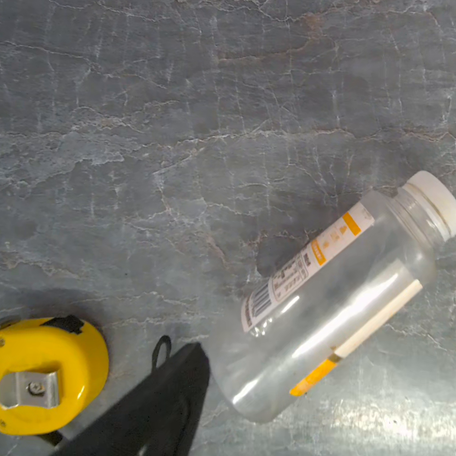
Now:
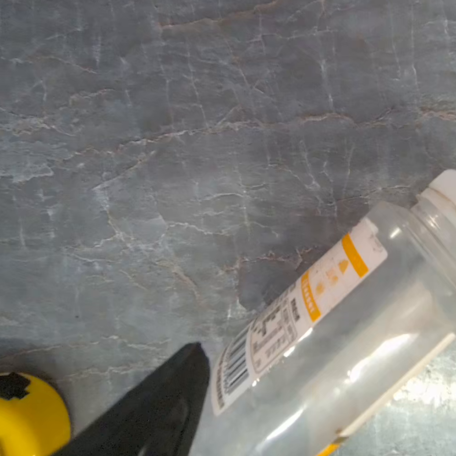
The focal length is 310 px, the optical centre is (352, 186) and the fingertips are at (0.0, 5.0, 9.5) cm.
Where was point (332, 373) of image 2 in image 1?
[332, 303]
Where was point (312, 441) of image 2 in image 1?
[313, 354]
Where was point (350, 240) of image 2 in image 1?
[348, 214]
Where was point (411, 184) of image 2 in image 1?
[395, 185]
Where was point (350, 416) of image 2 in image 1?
[343, 337]
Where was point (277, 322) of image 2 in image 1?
[293, 269]
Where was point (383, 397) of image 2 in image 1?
[369, 322]
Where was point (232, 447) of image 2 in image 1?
[253, 356]
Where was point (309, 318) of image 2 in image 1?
[317, 263]
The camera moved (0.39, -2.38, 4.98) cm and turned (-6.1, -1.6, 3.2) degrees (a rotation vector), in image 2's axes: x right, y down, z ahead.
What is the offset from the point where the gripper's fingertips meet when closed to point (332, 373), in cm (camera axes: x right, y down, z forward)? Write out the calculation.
Same point in image 1: (332, 303)
Lens distortion: small
Corrected for the turn = (332, 303) rotated by (6.1, 1.6, -3.2) degrees = (347, 267)
Shift in y = 267 − 373 = -106 px
Pixels from centre = 267 − 186 = 81 px
Depth = (focal length × move down − pixels from centre × move ahead) / shift = (310 × (-2.38) − 81 × 4.98) / (-106) = (-737.8 − 403.38) / (-106) = -1141.18 / (-106) = 10.8 cm
Right of the camera ≈ -0.7 cm
Down from the camera ≈ 6.1 cm
Offset = (right, down, depth) − fingertips = (-0.7, 6.1, 10.8) − (0.0, 5.0, 9.5) = (-0.7, 1.1, 1.3) cm
Between the fingers? maybe
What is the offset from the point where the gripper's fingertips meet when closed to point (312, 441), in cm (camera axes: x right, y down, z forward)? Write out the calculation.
Same point in image 1: (313, 354)
Lens distortion: small
Corrected for the turn = (313, 354) rotated by (6.1, 1.6, -3.2) degrees = (332, 315)
Shift in y = 315 − 441 = -126 px
Pixels from centre = 315 − 186 = 129 px
Depth = (focal length × move down − pixels from centre × move ahead) / shift = (310 × (-2.38) − 129 × 4.98) / (-126) = (-737.8 − 642.42) / (-126) = -1380.22 / (-126) = 11.0 cm
Right of the camera ≈ -1.4 cm
Down from the camera ≈ 8.5 cm
Offset = (right, down, depth) − fingertips = (-1.4, 8.5, 11.0) − (0.0, 5.0, 9.5) = (-1.4, 3.5, 1.5) cm
Between the fingers? no
